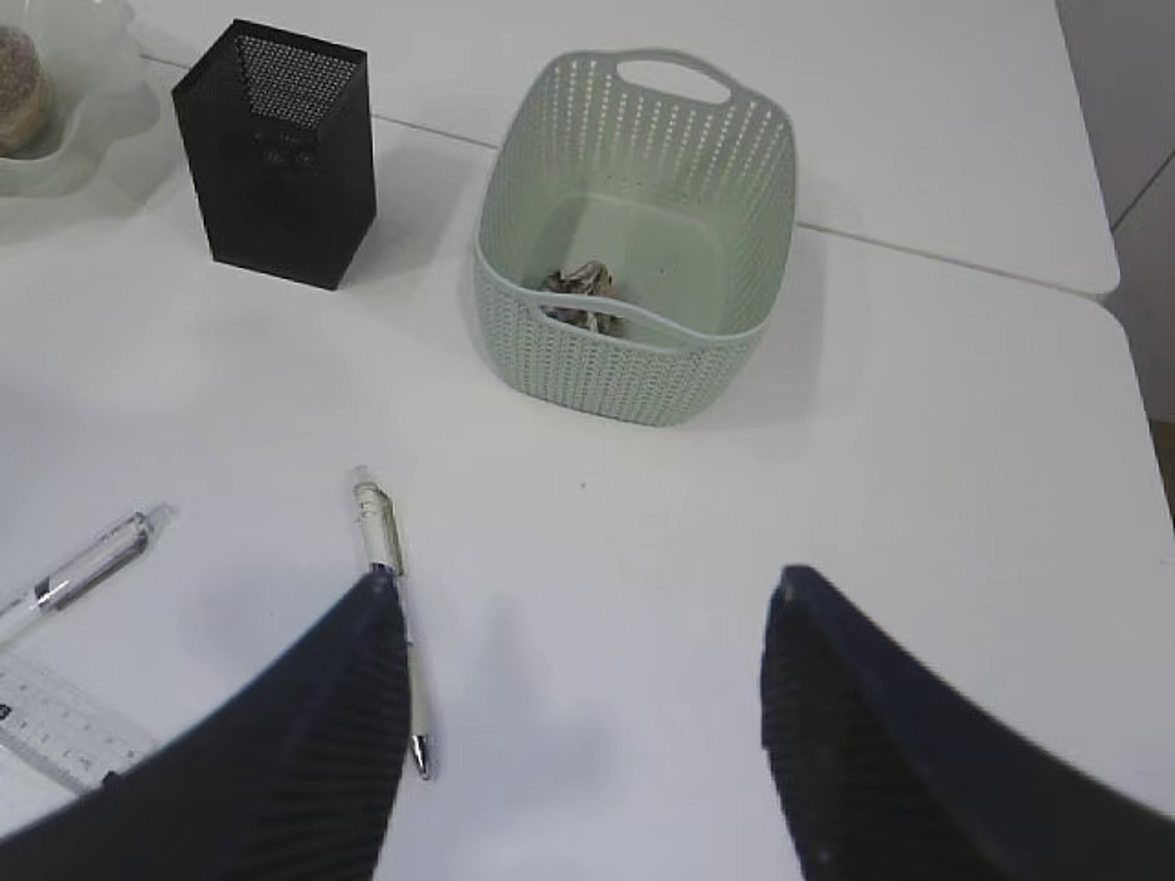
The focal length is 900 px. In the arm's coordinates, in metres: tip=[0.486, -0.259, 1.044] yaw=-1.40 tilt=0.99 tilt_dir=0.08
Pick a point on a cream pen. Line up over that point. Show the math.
Cream pen: pixel (380, 529)
Going straight down, the gripper lands at: (476, 840)
Offset right in the picture ≈ -0.050 m
Offset up in the picture ≈ 0.129 m
Picture right, in the arm's axes = (cos(yaw), sin(yaw)) = (cos(-1.40), sin(-1.40)) = (0.170, -0.985)
Picture up, in the arm's axes = (-sin(yaw), cos(yaw)) = (0.985, 0.170)
Move = offset right * picture right + offset up * picture up = -0.050 * (0.170, -0.985) + 0.129 * (0.985, 0.170) = (0.119, 0.071) m
Goal = tip + move = (0.486, -0.259) + (0.119, 0.071) = (0.605, -0.188) m
Distance to move = sqrt(0.119^2 + 0.071^2) = 0.139 m
Lined up already (within 0.02 m)? 0.139 >= 0.02, so no
